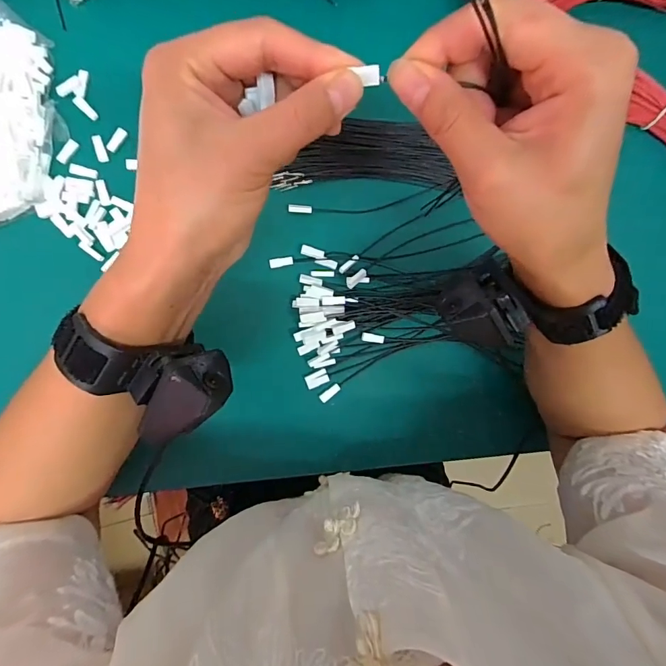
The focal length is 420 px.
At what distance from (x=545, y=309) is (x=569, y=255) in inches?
1.91

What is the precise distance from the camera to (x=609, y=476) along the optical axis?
0.272 meters

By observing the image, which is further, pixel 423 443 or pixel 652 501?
pixel 423 443

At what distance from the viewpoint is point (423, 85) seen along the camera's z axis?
16.4cm

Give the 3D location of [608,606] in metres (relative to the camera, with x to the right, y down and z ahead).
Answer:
(0.131, 0.130, 0.197)

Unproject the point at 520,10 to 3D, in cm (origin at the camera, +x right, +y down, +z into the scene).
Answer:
(6.4, -10.9, 14.1)

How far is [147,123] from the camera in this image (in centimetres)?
17.0

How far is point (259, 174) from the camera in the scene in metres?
0.172

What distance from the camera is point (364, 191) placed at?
1.166ft

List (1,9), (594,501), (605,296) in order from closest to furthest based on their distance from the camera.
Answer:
(605,296)
(594,501)
(1,9)

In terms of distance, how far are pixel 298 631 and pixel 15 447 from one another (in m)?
0.193

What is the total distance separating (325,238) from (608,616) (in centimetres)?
30.0

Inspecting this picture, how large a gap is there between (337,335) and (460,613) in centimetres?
20.9

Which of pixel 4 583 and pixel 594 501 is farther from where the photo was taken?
pixel 594 501

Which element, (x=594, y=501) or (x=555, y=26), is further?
(x=594, y=501)

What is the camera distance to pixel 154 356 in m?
0.219

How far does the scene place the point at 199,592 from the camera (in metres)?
0.232

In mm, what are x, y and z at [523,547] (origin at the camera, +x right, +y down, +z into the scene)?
(112, 126, 245)

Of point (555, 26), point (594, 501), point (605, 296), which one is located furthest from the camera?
point (594, 501)

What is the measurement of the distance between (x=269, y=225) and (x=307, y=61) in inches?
7.30

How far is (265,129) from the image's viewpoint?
0.165 m

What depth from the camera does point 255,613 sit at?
0.236 m
